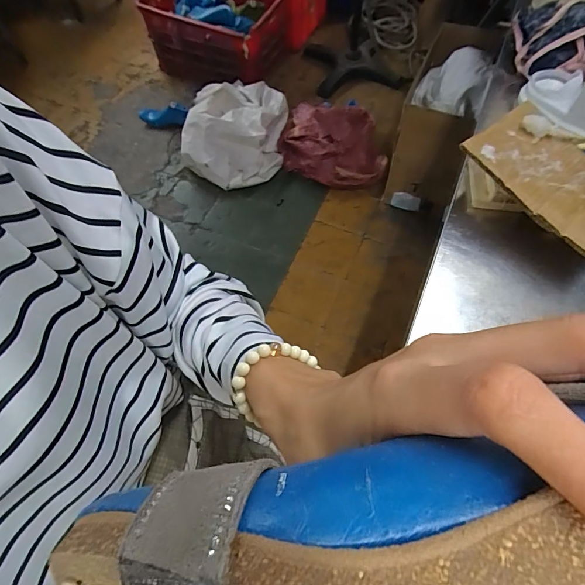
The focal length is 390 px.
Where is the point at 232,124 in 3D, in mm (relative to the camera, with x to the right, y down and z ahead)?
(-237, -661, 1525)

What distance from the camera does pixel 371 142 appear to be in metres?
1.635

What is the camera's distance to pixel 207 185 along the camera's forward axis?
162.4 cm

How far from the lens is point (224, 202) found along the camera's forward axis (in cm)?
159.0

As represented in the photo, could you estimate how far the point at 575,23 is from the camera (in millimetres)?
595

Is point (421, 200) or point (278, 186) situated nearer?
point (421, 200)

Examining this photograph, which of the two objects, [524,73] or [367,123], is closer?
[524,73]

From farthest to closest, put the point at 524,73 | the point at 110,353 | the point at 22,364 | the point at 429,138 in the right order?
the point at 429,138
the point at 524,73
the point at 110,353
the point at 22,364

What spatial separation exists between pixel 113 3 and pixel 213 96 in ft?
3.746

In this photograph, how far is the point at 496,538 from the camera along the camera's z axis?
7.6 cm

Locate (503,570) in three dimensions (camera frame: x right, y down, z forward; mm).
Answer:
(40, 52, 72)

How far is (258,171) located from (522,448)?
166.3 centimetres

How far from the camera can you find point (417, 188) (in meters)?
1.415

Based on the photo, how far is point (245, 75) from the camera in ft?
5.818

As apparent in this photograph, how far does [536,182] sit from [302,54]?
1.923m

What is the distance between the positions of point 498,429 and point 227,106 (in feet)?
5.815

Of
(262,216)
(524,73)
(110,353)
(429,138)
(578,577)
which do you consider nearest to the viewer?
(578,577)

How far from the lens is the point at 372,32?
198.8 cm

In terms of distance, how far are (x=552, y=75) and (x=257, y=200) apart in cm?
112.3

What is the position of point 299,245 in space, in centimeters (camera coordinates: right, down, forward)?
(2.8, -18.1, 148.5)

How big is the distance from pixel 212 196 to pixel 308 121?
50.9cm

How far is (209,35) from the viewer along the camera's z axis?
164.9 cm

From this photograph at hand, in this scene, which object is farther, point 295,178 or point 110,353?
point 295,178
